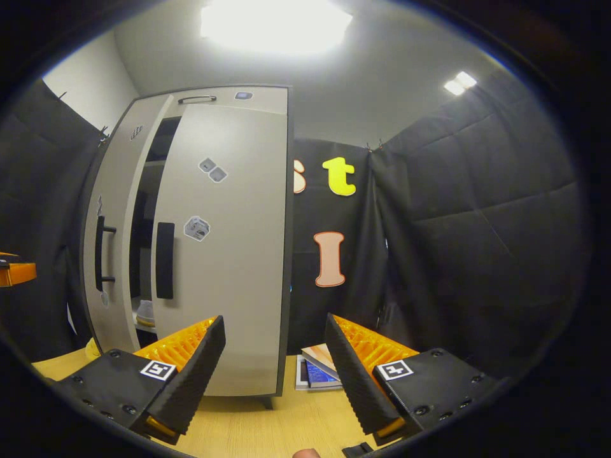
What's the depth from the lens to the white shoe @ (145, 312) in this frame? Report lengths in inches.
roughly 14.2 inches

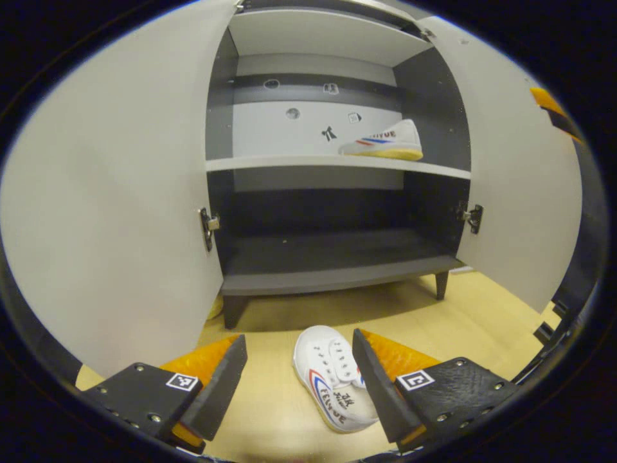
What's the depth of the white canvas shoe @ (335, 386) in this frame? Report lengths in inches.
roughly 7.7 inches

